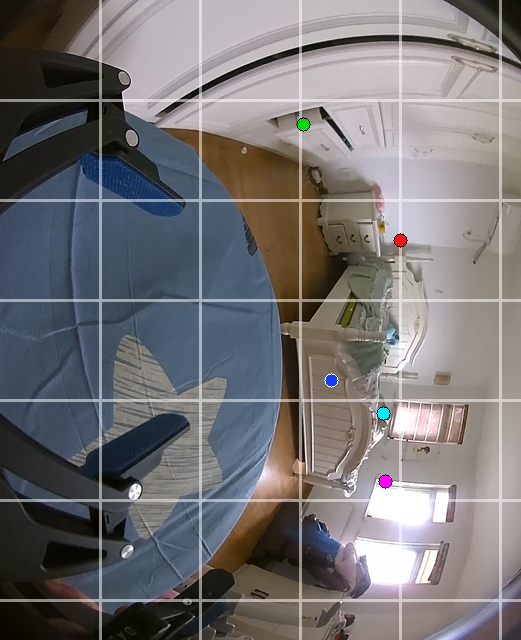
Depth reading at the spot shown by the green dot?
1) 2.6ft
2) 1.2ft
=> 1)
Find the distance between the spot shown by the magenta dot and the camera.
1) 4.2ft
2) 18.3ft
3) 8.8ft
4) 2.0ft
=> 3)
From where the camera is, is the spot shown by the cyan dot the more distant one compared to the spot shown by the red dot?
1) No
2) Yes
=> 1)
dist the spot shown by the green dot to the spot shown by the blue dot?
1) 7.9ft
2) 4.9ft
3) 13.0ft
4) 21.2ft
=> 2)
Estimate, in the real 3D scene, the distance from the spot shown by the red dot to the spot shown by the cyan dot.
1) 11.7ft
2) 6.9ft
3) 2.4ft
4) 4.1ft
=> 2)
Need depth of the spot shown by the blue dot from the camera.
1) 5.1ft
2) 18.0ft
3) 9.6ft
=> 1)
